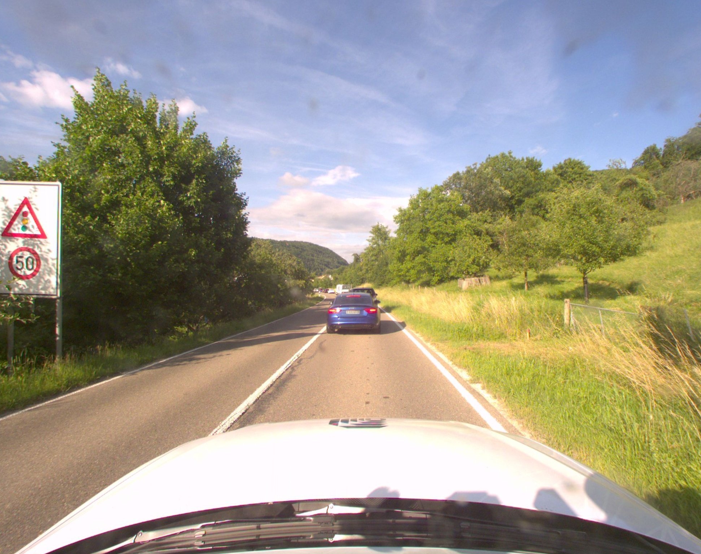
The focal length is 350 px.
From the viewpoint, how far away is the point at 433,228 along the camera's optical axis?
132 ft

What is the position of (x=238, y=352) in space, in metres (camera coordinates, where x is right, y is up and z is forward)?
(-2.70, -1.81, 8.45)

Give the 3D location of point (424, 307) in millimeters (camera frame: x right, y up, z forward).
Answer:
(3937, -1622, 18372)

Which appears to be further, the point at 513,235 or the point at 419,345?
the point at 513,235

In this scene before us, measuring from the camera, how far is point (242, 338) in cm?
1111

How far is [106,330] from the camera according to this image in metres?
9.71

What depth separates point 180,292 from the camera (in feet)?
38.1

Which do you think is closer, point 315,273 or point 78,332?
point 78,332

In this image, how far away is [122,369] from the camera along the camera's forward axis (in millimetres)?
6689

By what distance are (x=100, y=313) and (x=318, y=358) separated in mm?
6048

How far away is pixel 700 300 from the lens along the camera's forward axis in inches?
466

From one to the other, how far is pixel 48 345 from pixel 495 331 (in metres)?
12.0

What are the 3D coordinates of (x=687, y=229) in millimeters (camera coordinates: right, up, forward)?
(3092, 432, 3192)

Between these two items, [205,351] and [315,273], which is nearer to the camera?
[205,351]

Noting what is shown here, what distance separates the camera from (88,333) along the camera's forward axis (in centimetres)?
942

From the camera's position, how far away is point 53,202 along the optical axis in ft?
20.5

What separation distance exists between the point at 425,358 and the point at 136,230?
8.23m

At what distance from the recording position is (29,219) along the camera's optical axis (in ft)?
20.4

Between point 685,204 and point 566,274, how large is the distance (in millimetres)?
26849

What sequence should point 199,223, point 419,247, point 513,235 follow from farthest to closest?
1. point 419,247
2. point 513,235
3. point 199,223

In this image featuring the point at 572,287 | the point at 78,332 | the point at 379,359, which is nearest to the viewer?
the point at 379,359

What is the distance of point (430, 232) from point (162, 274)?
34.9 metres

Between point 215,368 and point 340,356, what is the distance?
8.66 ft
